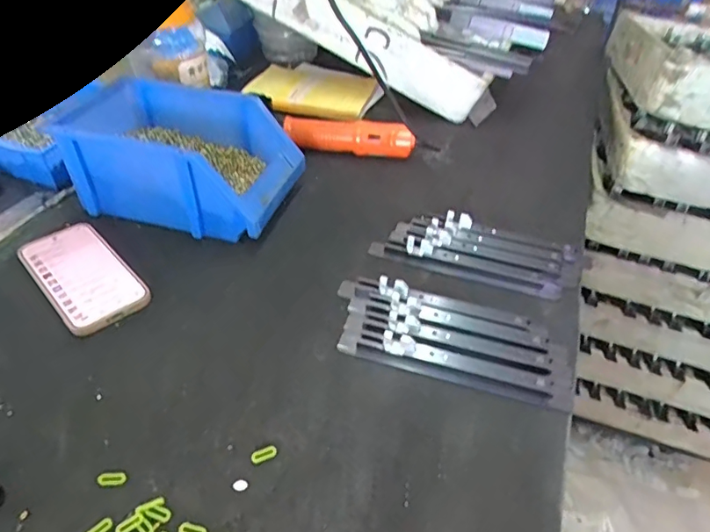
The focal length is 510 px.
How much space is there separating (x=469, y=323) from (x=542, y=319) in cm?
8.3

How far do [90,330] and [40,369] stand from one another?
2.02 inches

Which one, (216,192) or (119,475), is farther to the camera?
(216,192)

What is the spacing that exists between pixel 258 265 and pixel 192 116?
22.8cm

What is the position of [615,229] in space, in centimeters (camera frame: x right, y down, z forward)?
(42.6, -6.0, 83.0)

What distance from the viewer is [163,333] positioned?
47.7 cm

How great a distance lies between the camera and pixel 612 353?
38.95 inches

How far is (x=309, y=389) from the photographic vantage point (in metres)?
0.436

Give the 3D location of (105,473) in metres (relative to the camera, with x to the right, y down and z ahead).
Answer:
(-0.186, 0.154, 0.377)

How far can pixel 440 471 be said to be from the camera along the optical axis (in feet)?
1.276

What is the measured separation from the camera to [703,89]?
695mm

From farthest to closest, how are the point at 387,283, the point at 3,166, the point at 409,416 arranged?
the point at 3,166
the point at 387,283
the point at 409,416

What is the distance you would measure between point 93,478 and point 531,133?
2.459 feet

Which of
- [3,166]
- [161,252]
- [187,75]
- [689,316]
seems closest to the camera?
[161,252]

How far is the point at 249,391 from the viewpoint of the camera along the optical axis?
0.431 m

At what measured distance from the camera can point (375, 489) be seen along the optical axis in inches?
14.80

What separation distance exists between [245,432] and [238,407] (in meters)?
0.023

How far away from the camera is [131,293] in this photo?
50.3 cm

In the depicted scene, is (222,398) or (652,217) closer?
(222,398)

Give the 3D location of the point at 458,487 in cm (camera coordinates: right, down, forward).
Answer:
(7.7, 16.6, 38.0)

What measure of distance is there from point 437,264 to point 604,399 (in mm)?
696

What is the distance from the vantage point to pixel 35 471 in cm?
37.6

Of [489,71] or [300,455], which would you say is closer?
[300,455]
